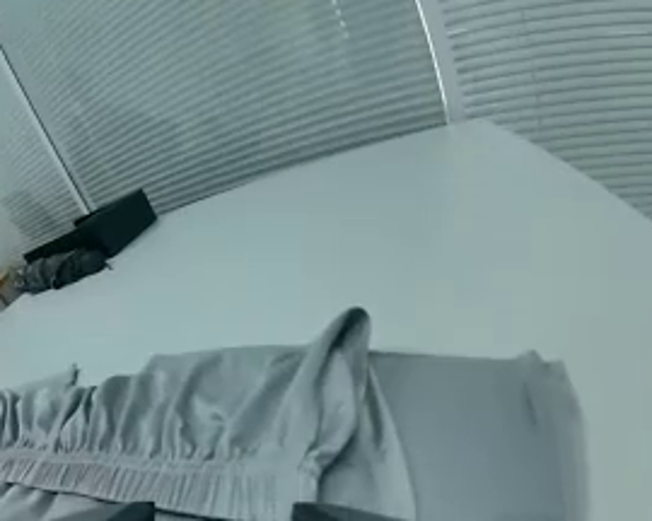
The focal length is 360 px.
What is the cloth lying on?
A smooth white table

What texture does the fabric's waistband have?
It is gathered and ruffled, with many small wrinkles.

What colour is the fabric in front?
The fabric is grey.

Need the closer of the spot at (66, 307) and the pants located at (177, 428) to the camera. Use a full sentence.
Comparing how far the spot at (66, 307) and the pants located at (177, 428) are from the camera, the nearer is the pants located at (177, 428).

